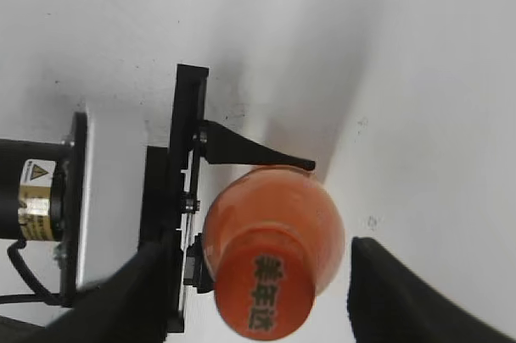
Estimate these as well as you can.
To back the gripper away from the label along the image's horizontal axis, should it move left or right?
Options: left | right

right

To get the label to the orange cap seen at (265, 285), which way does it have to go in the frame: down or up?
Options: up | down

down

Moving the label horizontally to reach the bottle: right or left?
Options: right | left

right

